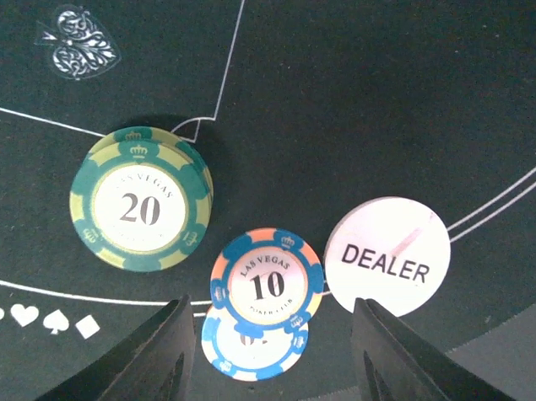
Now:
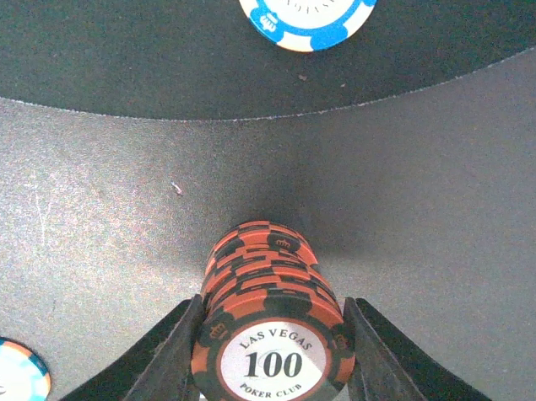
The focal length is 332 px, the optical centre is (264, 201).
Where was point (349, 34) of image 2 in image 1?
[283, 369]
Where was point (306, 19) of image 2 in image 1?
[252, 363]
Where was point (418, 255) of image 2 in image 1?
out of view
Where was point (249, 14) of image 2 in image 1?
[211, 361]
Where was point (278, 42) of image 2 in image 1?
[232, 376]
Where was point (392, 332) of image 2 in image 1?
on the gripper
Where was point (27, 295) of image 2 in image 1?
out of view
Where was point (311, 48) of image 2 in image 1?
[256, 379]
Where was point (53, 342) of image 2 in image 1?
out of view
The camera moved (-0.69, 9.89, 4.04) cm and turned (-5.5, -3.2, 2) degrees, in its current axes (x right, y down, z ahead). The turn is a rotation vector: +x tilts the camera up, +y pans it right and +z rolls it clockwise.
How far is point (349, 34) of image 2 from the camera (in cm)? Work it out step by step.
Match in image 1: (283, 369)
Lens distortion: small
With the camera's turn undone = (283, 369) rotated by (5.5, 3.2, -2) degrees = (306, 330)
Disparity in y = 330 − 34 = 296 px
Pixels from centre = 330 − 201 = 129 px
Depth = (focal length × move down − pixels from centre × move ahead) / disparity = (332 × 9.89 − 129 × 4.04) / 296 = (3283.48 − 521.16) / 296 = 2762.32 / 296 = 9.3 cm
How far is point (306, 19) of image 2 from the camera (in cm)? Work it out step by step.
Match in image 1: (252, 363)
Lens distortion: small
With the camera's turn undone = (252, 363) rotated by (5.5, 3.2, -2) degrees = (276, 325)
Disparity in y = 325 − 19 = 306 px
Pixels from centre = 325 − 201 = 124 px
Depth = (focal length × move down − pixels from centre × move ahead) / disparity = (332 × 9.89 − 124 × 4.04) / 306 = (3283.48 − 500.96) / 306 = 2782.52 / 306 = 9.1 cm
